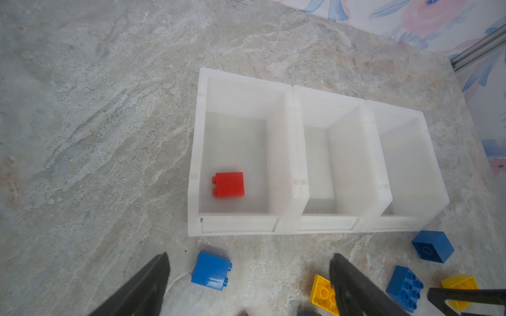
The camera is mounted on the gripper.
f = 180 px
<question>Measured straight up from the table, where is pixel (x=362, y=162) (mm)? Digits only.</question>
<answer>61</answer>
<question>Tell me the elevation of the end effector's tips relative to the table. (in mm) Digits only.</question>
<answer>154</answer>
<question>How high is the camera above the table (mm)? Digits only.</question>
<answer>256</answer>
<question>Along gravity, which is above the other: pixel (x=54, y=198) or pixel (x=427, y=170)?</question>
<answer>pixel (x=427, y=170)</answer>
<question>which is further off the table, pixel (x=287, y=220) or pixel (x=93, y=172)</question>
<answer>pixel (x=287, y=220)</answer>
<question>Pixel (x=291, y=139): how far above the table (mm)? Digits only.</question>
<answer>77</answer>
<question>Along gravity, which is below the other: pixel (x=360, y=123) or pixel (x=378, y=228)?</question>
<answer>pixel (x=378, y=228)</answer>
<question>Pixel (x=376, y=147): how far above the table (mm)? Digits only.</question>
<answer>79</answer>
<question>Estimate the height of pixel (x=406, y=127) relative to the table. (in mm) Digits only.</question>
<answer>53</answer>
